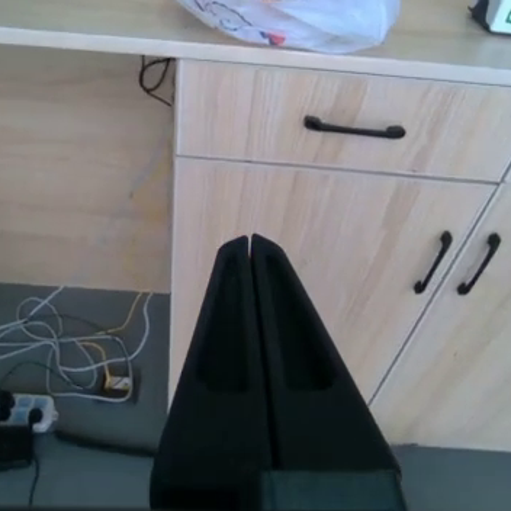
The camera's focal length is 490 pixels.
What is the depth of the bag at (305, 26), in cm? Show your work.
Physical size ≈ 18.8 cm
Opposite edges: (211, 26), (389, 26)
Size in the image = 389 − 211 = 178 px
Distance = focal length × physical size ÷ size in the image = 490 × 18.8 ÷ 178 = 51.8 cm
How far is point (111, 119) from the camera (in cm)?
112.5
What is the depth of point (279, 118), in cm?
61.2
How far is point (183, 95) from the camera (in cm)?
58.6
